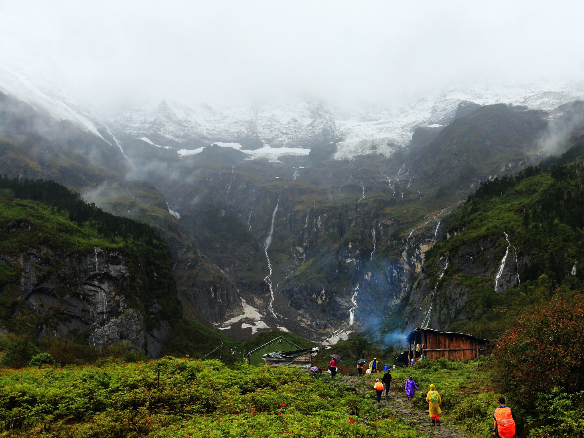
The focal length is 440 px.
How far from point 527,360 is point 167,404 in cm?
1412

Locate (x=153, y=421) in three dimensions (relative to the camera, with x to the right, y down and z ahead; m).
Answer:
(-5.05, 7.39, 16.24)

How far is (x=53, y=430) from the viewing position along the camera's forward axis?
1526 cm

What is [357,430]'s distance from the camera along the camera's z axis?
10.5 meters

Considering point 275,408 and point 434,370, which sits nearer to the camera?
point 275,408

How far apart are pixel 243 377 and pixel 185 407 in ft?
15.7

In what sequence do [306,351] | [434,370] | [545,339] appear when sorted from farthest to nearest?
[306,351], [434,370], [545,339]

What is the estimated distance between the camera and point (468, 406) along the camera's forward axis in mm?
19713

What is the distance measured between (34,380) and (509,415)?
2072 cm

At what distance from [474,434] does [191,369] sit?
13555 mm

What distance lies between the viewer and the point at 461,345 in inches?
2069

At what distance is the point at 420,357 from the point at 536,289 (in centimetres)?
3200

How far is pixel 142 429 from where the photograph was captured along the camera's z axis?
1550 cm

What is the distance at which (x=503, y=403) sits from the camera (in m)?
14.0

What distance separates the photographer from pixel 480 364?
121 feet

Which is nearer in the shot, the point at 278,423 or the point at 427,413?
the point at 278,423

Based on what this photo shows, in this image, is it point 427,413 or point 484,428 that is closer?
point 484,428

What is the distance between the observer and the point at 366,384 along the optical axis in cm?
3036

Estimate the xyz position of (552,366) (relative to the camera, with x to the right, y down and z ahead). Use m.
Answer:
(8.75, 4.94, 14.74)

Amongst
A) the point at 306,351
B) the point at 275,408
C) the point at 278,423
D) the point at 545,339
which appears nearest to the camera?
the point at 278,423

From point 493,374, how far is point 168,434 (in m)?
12.8

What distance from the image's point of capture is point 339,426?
36.5 feet

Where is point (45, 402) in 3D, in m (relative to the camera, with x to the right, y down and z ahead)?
(-9.91, 7.41, 18.01)
